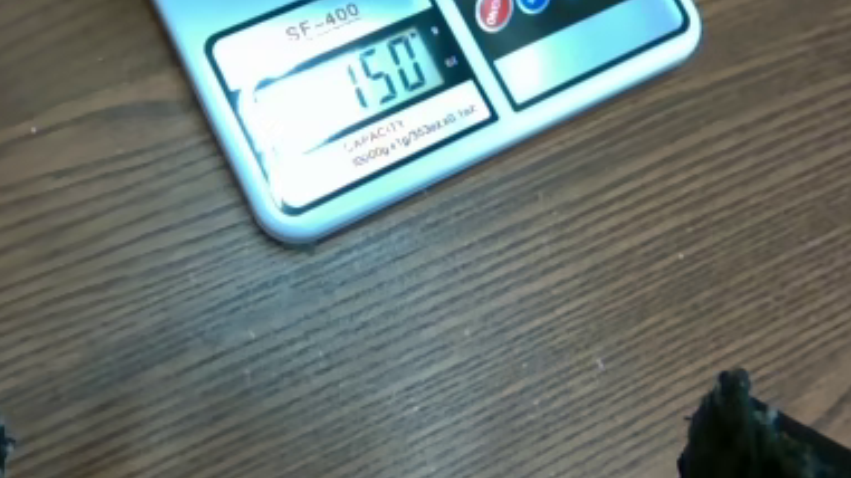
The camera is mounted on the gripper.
whats the distance to the scale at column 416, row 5 from the gripper fingers
Answer in cm. Reply in plain English.

Approximately 14.5 centimeters.

